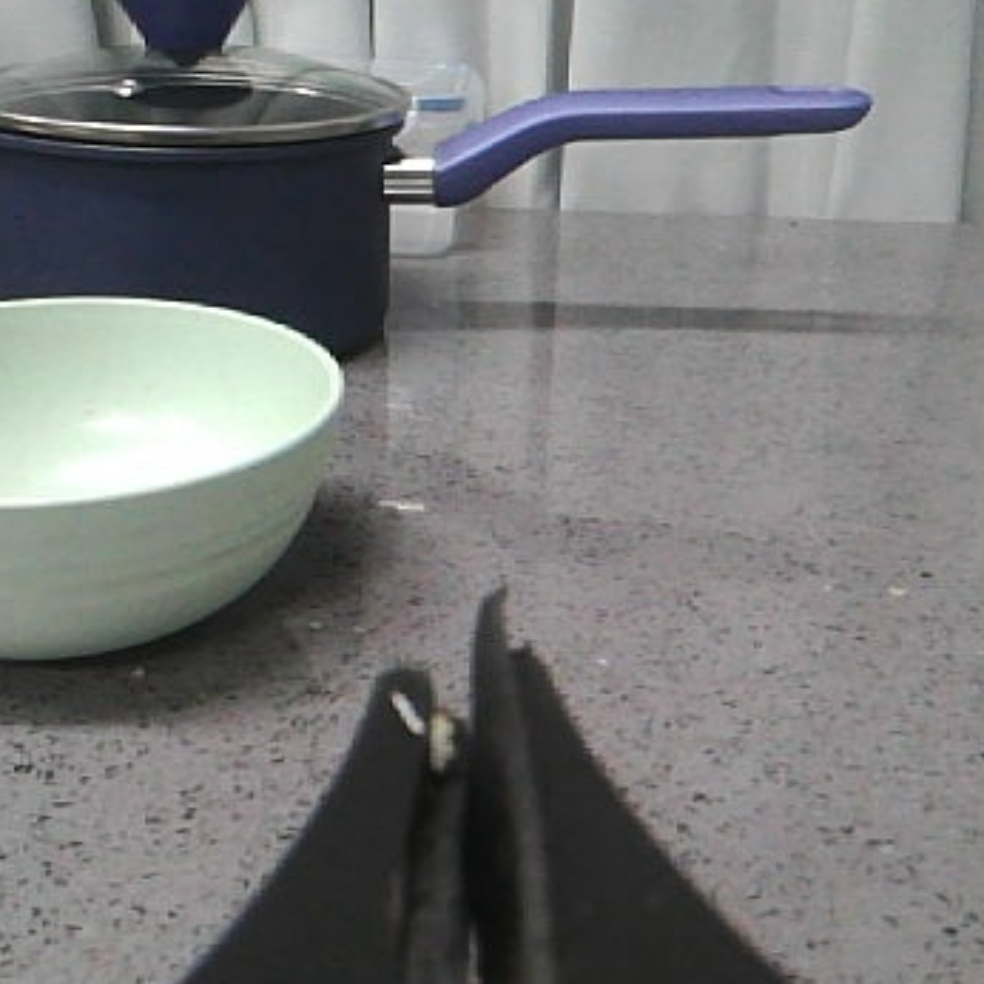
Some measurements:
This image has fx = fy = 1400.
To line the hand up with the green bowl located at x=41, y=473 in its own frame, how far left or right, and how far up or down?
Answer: Left 11.4 centimeters and down 8.7 centimeters.
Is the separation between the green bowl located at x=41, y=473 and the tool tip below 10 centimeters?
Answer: No.
